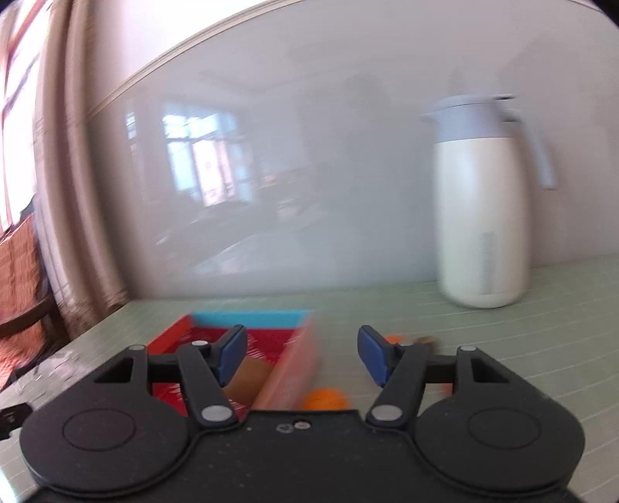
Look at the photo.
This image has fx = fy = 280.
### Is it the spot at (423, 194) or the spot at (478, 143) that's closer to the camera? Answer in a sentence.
Depth-wise, of the spot at (423, 194) and the spot at (478, 143), the nearer is the spot at (478, 143).

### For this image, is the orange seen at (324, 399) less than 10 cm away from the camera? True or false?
false

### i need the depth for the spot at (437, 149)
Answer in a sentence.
Looking through the camera, the spot at (437, 149) is about 31.3 cm away.

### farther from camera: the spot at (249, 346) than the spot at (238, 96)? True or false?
false

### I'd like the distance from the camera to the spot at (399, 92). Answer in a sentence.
By my estimate, the spot at (399, 92) is 37.1 cm from the camera.

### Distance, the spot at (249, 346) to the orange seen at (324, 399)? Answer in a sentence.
Going straight from the spot at (249, 346) to the orange seen at (324, 399) covers 15.6 cm.

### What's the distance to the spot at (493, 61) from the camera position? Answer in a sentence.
From where the picture was taken, the spot at (493, 61) is about 29.9 cm away.

